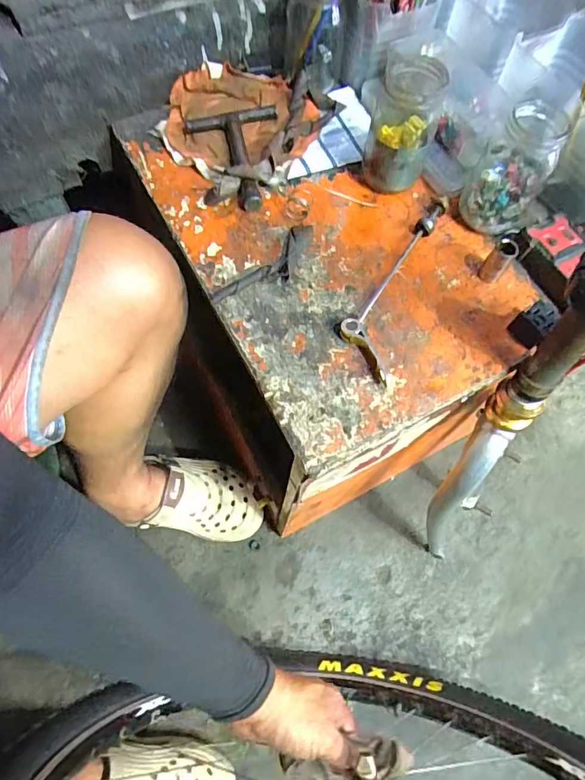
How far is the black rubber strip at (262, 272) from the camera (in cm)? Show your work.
Opposite edges: (216, 303), (309, 226)
Actual span ≈ 11.1 cm
Span in pixels = √((309 − 216)² + (303 − 226)²) = 121 px
Focal length ≈ 470 px
Depth = focal length × actual span ÷ span in pixels = 470 × 11.1 ÷ 121 = 43.1 cm
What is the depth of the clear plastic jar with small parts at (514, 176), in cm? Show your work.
Opposite edges: (551, 106), (475, 232)
Actual span ≈ 13.7 cm
Span in pixels = √((551 − 475)² + (232 − 106)²) = 147 px
Depth = focal length × actual span ÷ span in pixels = 470 × 13.7 ÷ 147 = 43.8 cm
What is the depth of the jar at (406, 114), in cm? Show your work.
Opposite edges: (422, 54), (383, 193)
Actual span ≈ 13.7 cm
Span in pixels = √((422 − 383)² + (193 − 54)²) = 144 px
Depth = focal length × actual span ÷ span in pixels = 470 × 13.7 ÷ 144 = 44.7 cm
